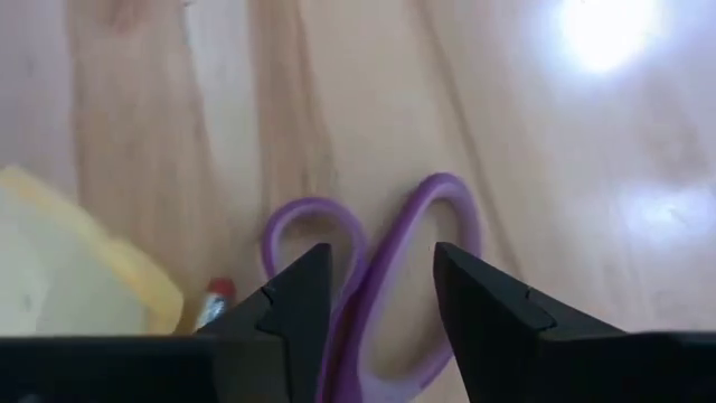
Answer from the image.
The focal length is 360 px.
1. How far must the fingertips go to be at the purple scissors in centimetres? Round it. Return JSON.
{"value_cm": 4}
